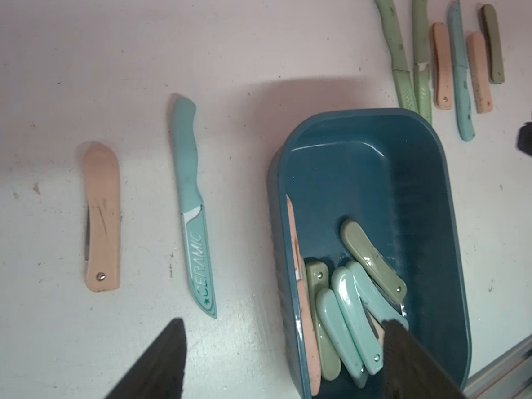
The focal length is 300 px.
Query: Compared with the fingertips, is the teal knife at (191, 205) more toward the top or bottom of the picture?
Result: Top.
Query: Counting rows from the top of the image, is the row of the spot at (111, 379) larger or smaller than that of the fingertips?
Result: Larger.
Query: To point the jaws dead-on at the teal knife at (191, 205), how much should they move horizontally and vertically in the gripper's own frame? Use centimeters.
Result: Left 7.3cm, then down 4.9cm.
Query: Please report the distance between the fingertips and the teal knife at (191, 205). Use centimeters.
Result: 16.7cm.
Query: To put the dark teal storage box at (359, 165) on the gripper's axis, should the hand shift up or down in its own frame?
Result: Down.
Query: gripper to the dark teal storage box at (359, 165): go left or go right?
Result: Right.
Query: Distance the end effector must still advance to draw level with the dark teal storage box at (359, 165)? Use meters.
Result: 0.208m.
